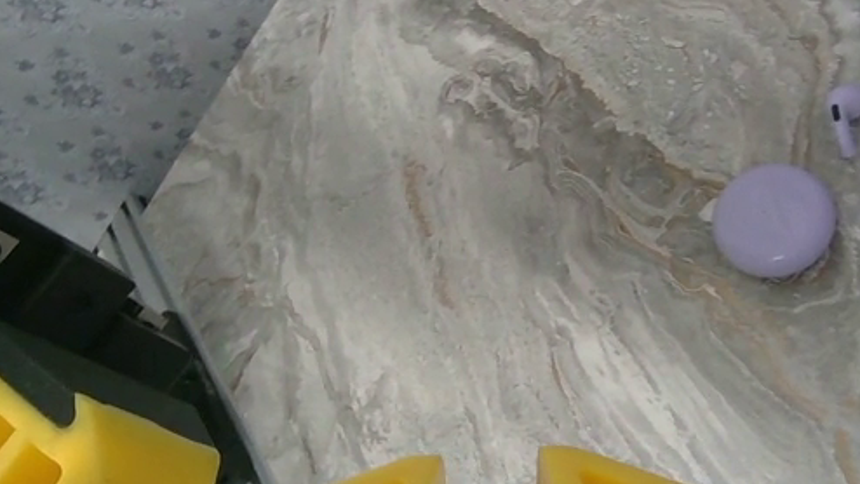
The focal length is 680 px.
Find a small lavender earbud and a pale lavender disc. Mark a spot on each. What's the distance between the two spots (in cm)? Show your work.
Small lavender earbud: at (846, 119), depth ≈ 28.5 cm
Pale lavender disc: at (773, 220), depth ≈ 28.0 cm
Gap in the image plane ≈ 5.4 cm
Depth gap = 28.5 − 28.0 = 0.5 cm
Distance = √(gap in the image plane² + depth gap²) = √(5.4² + 0.5²) = 5.4 cm
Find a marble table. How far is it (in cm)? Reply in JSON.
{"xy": [498, 154], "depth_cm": 41.7}
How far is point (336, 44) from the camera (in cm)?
57.4
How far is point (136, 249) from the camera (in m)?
0.678
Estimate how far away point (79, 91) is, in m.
0.656
